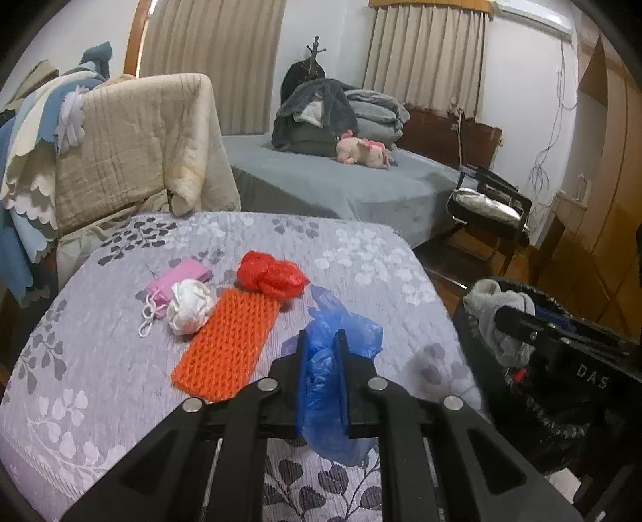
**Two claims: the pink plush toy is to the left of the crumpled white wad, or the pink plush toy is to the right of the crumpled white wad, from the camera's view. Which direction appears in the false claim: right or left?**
left

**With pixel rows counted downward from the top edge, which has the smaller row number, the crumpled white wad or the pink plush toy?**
the pink plush toy

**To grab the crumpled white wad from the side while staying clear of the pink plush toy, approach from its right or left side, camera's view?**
left

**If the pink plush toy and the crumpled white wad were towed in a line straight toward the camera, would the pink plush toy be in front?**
no

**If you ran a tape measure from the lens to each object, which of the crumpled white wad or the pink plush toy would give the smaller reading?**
the crumpled white wad

